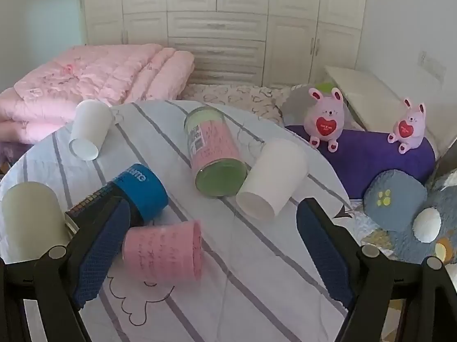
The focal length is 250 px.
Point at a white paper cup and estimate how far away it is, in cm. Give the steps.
Position in the image: (279, 171)
Opposite edges: (254, 217), (295, 142)
Apparent span = sqrt((295 - 254)**2 + (217 - 142)**2) = 85 px
Actual span ~ 10.3 cm
Depth = focal length * actual span / apparent span = 250 * 10.3 / 85 = 30.3 cm
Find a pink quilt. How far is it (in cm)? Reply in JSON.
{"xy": [113, 75], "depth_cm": 112.6}
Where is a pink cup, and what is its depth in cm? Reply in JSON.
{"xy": [167, 254], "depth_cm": 19.8}
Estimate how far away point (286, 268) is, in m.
0.233
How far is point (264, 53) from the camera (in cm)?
191.7
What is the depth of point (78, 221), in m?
0.209
